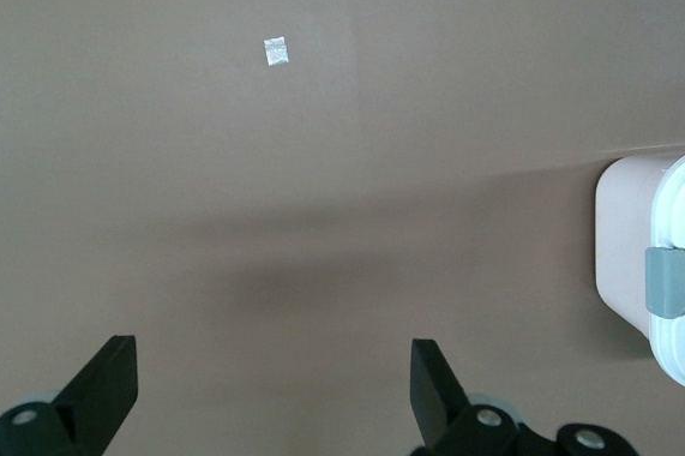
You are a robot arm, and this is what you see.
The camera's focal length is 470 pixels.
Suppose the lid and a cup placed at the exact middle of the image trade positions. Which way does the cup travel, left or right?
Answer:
right
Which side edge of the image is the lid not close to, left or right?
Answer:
left
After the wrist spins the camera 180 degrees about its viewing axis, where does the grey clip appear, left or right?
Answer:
left
